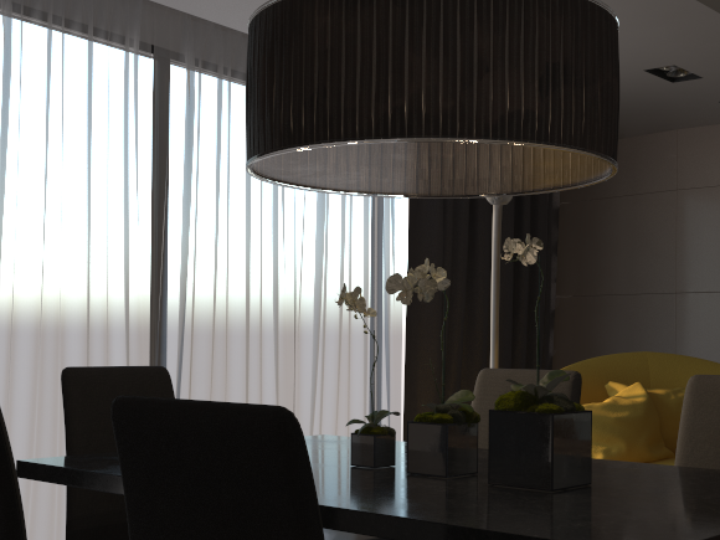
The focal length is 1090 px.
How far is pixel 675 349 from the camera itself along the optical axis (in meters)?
7.32

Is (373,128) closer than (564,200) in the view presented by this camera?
Yes

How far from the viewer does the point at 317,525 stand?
1.33 meters

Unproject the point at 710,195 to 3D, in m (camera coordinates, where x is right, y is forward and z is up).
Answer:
(2.32, 7.23, 0.49)

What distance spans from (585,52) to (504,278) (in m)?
5.40

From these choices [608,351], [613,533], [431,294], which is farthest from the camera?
[608,351]

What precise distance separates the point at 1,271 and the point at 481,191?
2.69m

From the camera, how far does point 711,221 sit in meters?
7.21

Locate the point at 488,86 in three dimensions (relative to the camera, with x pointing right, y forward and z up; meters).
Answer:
(0.24, 2.02, 0.33)

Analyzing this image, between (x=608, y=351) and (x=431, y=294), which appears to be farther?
(x=608, y=351)

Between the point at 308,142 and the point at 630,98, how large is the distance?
15.8ft

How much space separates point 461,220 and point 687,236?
1.56m

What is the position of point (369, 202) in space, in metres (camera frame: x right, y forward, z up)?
(0.06, 6.79, 0.41)

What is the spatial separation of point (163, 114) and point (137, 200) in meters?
0.48

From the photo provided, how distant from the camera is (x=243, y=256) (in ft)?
19.3

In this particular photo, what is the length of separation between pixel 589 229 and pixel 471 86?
6.12 m

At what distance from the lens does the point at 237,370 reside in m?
5.84

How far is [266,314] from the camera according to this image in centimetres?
606

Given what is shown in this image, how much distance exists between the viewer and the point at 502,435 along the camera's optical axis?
7.04 ft

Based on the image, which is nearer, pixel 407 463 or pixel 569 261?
pixel 407 463

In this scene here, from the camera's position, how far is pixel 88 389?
3.02 meters

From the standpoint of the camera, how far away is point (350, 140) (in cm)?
204

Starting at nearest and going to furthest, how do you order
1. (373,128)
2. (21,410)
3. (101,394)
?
(373,128) < (101,394) < (21,410)
